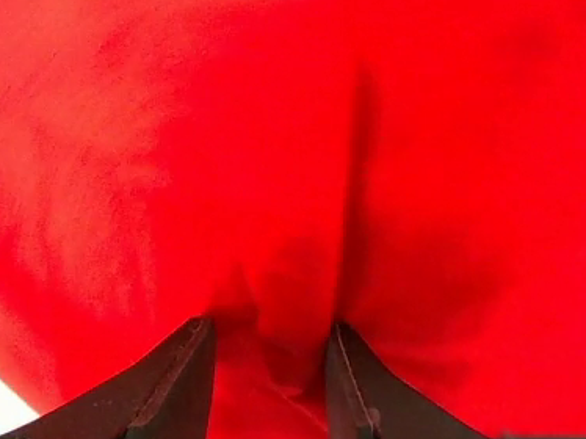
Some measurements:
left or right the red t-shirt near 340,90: right
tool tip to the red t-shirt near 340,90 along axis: 2 centimeters
